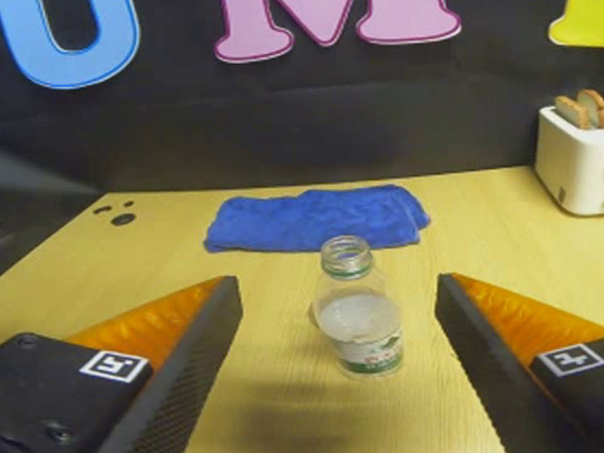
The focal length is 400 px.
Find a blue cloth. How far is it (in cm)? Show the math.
Location: (262, 223)
Edges: (210, 228), (425, 213)
Span in the image = √((425 − 210)² + (228 − 213)²) = 216 px
Real span ≈ 37.2 cm
Distance from the camera = focal length × real span ÷ span in the image = 400 × 37.2 ÷ 216 = 68.9 cm
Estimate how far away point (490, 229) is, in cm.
58.5
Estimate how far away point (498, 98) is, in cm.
66.7
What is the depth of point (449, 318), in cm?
13.3
